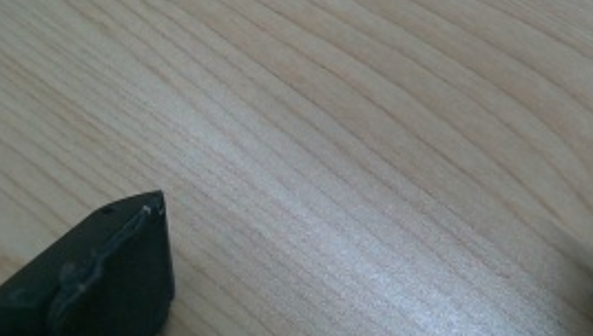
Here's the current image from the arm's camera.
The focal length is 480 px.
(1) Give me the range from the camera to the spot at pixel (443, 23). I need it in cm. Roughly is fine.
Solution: 13 centimetres.
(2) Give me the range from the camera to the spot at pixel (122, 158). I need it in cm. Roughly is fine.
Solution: 12 centimetres.
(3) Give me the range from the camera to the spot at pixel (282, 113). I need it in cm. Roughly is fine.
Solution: 12 centimetres.
